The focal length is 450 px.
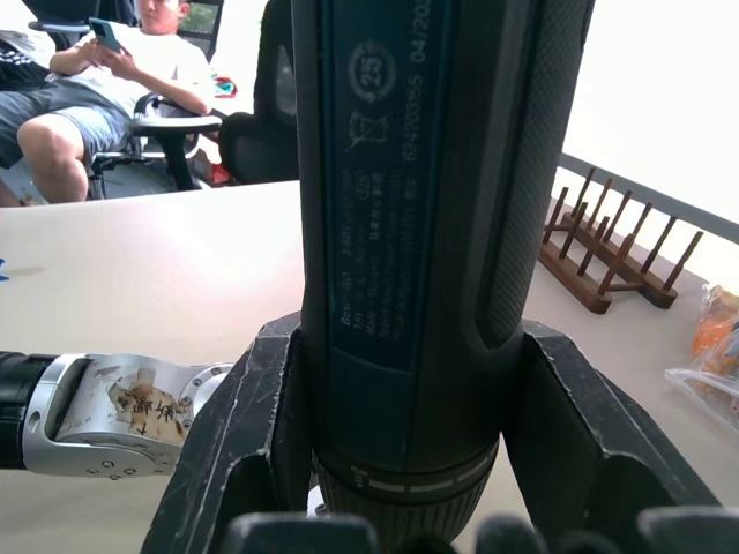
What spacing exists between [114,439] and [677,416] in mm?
423

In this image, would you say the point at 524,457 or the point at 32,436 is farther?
the point at 32,436

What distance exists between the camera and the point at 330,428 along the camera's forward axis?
0.078 metres

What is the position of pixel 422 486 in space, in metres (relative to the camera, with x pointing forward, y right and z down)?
(0.077, 0.009, 0.036)

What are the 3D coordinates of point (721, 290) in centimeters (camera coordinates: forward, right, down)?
(51.3, 40.3, 1.5)

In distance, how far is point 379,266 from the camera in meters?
0.060

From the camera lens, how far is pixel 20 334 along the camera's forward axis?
0.354 meters

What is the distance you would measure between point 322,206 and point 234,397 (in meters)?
0.030

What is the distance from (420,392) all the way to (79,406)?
0.215m

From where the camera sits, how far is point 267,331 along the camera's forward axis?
0.268 feet

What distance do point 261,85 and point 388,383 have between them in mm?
1254

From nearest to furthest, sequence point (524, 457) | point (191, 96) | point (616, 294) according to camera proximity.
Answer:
point (524, 457) < point (616, 294) < point (191, 96)

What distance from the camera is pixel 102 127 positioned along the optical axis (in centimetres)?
133.9

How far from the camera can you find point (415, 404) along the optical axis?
68 mm

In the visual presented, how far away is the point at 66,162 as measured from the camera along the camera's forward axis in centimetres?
125.9

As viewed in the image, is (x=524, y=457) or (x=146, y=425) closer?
(x=524, y=457)

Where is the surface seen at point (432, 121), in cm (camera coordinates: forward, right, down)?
(5.3, 0.7, -1.8)

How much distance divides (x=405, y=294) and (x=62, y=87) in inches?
70.08

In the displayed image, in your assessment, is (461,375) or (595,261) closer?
(461,375)

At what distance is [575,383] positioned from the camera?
2.60 inches

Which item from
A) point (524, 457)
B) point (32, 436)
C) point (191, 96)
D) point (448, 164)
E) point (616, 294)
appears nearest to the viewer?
point (448, 164)

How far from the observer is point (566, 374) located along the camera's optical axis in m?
0.068
